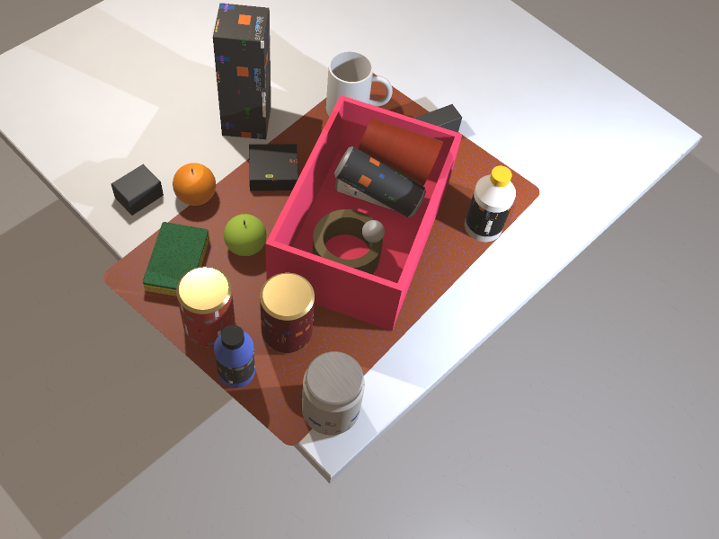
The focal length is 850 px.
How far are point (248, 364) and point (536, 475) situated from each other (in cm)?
111.6

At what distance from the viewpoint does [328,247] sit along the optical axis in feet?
4.35

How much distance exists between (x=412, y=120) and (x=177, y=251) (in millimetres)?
410

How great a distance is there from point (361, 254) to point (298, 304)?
0.21 meters

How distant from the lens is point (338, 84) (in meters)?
1.39

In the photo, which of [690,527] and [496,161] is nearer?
[496,161]

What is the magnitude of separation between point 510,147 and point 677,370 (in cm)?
105.1

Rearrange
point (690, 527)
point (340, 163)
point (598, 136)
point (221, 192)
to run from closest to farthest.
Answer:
point (340, 163) → point (221, 192) → point (598, 136) → point (690, 527)

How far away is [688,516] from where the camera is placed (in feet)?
6.60

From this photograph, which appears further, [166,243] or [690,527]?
[690,527]

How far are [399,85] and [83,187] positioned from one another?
0.57 metres

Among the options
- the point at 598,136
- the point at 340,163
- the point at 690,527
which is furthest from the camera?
the point at 690,527

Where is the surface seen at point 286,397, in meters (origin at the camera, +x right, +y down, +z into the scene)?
(-0.103, 0.179, 1.194)

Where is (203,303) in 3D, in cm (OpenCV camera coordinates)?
(-20.8, 4.5, 113.7)

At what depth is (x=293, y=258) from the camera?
118.8cm

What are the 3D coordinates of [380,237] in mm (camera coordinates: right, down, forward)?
(31, -47, 1261)

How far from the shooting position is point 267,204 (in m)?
1.36

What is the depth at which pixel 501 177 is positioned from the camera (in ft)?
4.11

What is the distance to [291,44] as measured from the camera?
155.0cm

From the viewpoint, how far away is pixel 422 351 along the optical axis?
1.25 m

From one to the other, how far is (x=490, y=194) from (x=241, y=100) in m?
0.42

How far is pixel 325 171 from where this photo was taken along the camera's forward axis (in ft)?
4.52
